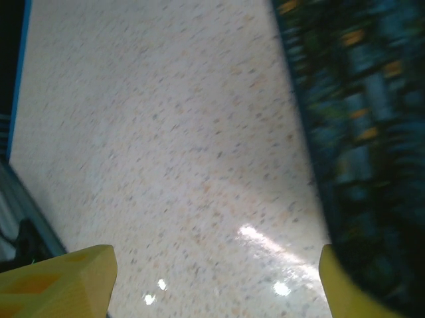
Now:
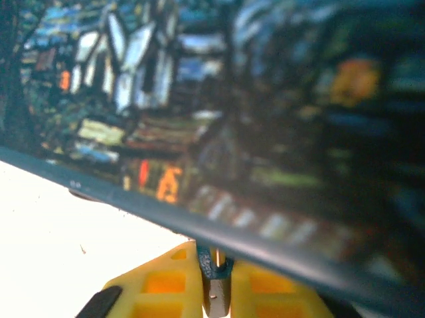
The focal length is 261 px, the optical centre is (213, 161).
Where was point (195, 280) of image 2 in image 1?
moved
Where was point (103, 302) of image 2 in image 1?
on the gripper
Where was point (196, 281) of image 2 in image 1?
moved
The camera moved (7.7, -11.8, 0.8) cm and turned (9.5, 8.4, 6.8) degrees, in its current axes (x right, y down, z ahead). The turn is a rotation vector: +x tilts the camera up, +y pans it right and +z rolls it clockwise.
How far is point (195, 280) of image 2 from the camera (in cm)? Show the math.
In image 1: it moved, so can't triangulate
Depth ≈ 6.7 cm
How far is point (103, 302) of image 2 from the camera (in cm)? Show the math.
In image 1: it moves with the camera, so can't triangulate
Depth ≈ 5.8 cm
